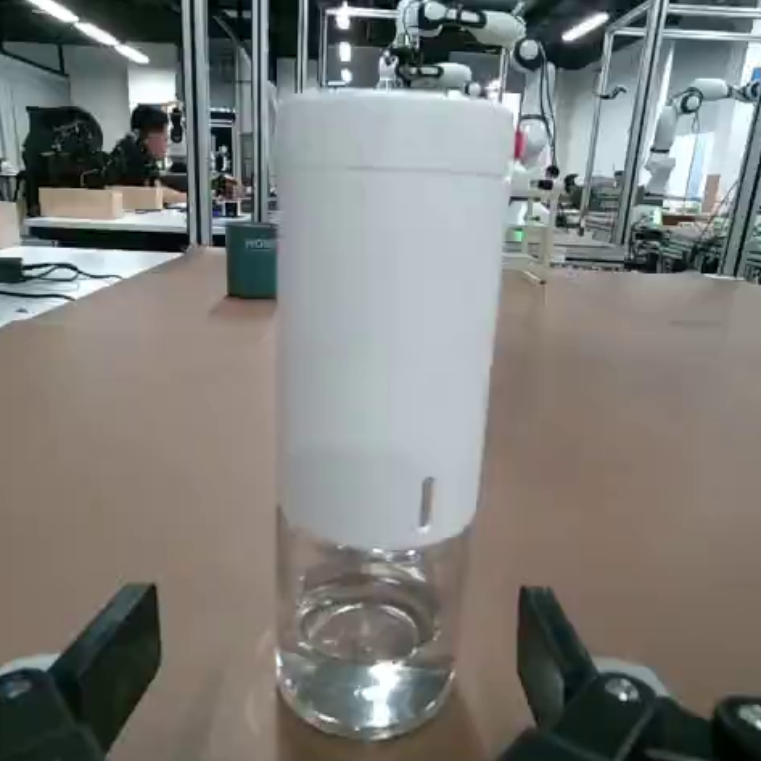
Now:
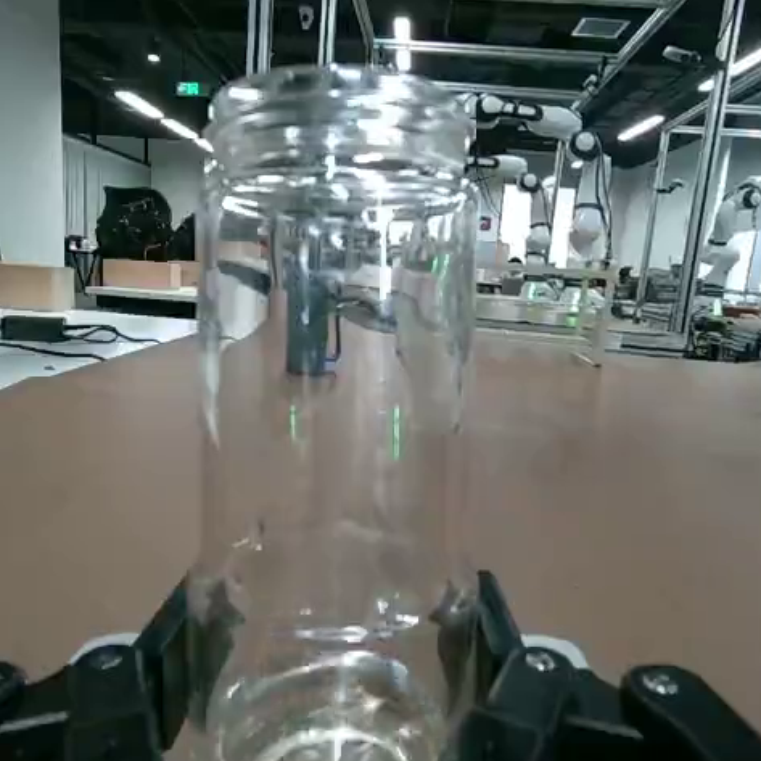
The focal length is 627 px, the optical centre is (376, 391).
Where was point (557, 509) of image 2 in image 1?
[509, 418]
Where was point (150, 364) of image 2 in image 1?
[121, 301]
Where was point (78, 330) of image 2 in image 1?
[36, 269]
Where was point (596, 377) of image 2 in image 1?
[541, 294]
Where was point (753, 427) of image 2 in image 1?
[678, 336]
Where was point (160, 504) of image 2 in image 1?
[172, 434]
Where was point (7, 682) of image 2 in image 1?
on the gripper
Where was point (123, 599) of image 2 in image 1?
[167, 511]
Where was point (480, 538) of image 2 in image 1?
hidden
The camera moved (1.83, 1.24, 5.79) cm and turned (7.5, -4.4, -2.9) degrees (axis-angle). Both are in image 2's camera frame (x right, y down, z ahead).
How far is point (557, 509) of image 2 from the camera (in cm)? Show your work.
Match in image 1: (509, 418)
Lens distortion: small
With the camera's turn undone = (509, 418) rotated by (-7.5, 4.4, 2.9) degrees = (559, 511)
Parallax in x = 559 - 557 = 2 px, too small to triangulate
Depth by eye ~ 39.1 cm
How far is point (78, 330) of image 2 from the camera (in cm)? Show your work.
Match in image 1: (36, 269)
Lens distortion: small
With the camera's turn undone = (36, 269) rotated by (-7.5, 4.4, 2.9) degrees = (105, 341)
Parallax in x = 105 - 78 = 27 px
Pixels from centre = 105 - 376 = -271 px
Depth = (focal length * move right - pixels from centre * move ahead) / parallax = (627 * 1.83 - (-271) * 5.79) / 27 = (1147.41 - (-1569.09)) / 27 = 2716.5 / 27 = 100.6 cm
